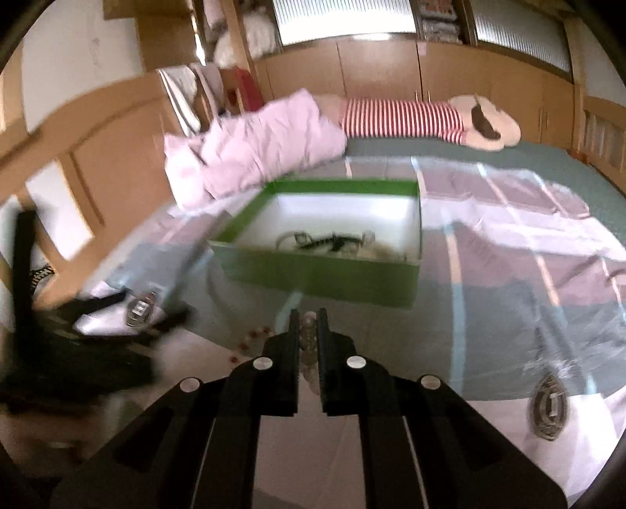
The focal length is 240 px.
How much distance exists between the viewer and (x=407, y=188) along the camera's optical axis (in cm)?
37.1

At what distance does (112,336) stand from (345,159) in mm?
727

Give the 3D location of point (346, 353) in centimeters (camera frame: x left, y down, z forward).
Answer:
(-1.5, 3.9, 9.0)

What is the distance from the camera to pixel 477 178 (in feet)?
1.591

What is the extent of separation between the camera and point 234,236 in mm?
372

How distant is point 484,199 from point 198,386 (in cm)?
56.5

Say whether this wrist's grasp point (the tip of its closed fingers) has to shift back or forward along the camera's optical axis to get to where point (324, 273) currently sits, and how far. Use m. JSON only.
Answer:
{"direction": "forward", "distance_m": 0.145}

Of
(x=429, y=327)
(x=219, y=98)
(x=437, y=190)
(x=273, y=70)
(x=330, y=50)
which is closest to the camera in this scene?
(x=429, y=327)

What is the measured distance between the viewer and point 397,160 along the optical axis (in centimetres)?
64.1

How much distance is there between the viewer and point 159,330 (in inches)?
4.76

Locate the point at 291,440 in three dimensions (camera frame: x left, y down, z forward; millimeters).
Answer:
(16, 170, 173)

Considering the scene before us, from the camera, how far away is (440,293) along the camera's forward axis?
0.886ft

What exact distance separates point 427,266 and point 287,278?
195mm

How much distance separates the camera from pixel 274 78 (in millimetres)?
1009

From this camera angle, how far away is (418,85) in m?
0.860

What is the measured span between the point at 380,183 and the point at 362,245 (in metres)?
0.128

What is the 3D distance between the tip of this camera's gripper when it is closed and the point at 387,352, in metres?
0.143

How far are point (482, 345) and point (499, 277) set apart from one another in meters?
0.110

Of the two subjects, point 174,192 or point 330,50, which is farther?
point 330,50

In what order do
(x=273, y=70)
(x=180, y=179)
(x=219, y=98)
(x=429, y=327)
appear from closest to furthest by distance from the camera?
(x=429, y=327) → (x=180, y=179) → (x=219, y=98) → (x=273, y=70)

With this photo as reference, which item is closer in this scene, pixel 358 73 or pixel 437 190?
pixel 437 190

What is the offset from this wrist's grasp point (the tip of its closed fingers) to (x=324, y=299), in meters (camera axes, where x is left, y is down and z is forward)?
(-0.018, 0.020, 0.174)

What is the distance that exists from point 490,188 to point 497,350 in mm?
431

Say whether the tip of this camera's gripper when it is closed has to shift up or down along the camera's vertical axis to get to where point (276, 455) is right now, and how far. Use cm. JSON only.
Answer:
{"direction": "down", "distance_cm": 14.6}

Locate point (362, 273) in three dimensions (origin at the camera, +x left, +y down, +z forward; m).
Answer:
(-0.056, 0.019, 0.253)

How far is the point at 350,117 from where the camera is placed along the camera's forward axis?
0.861 metres

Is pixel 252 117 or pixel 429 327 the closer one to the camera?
pixel 429 327
